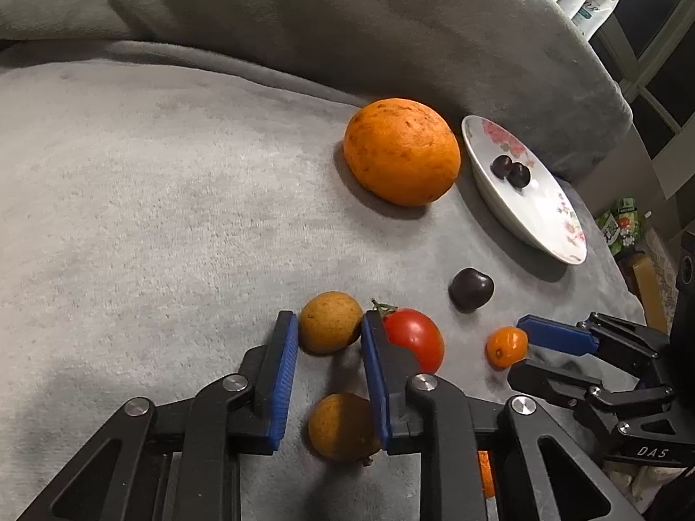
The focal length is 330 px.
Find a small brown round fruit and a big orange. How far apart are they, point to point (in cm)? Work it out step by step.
Small brown round fruit: pixel (328, 321), depth ≈ 11.9 cm
Big orange: pixel (402, 153), depth ≈ 16.3 cm
Offset in the image plane ≈ 8.4 cm
Depth offset = 16.3 - 11.9 = 4.4 cm
Straight-line distance = √(offset in the image plane² + depth offset²) = √(8.4² + 4.4²) = 9.5 cm
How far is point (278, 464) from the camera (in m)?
0.09
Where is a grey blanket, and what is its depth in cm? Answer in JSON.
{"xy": [118, 217], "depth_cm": 12.0}
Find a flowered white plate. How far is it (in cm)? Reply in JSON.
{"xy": [538, 213], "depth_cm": 29.7}
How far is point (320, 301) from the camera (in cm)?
12.5
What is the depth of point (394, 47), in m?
0.22
